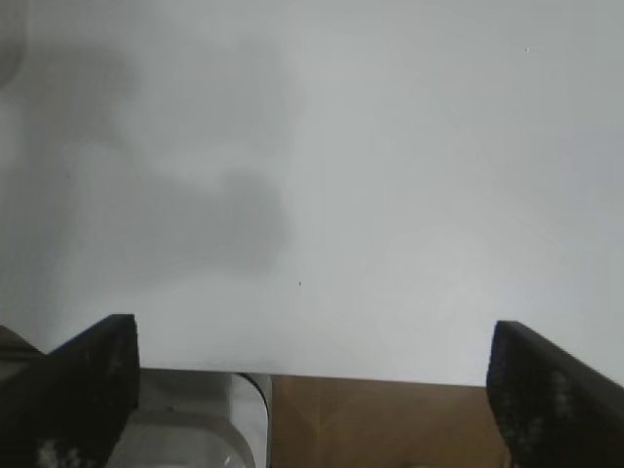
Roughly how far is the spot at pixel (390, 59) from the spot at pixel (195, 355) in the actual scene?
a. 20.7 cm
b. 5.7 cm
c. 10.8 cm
a. 20.7 cm
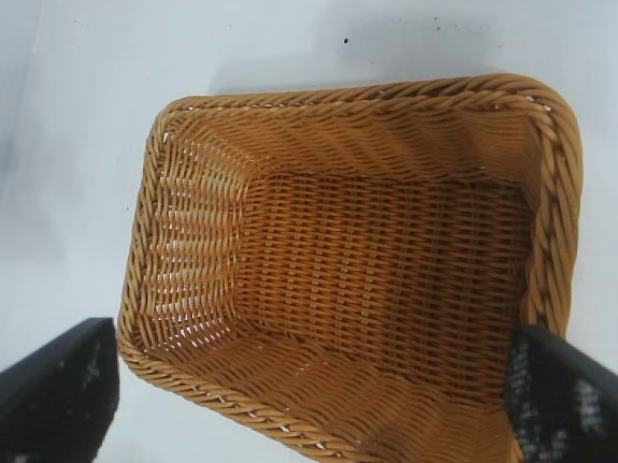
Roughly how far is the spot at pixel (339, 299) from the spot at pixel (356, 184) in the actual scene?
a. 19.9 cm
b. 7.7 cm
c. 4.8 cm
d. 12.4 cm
b. 7.7 cm
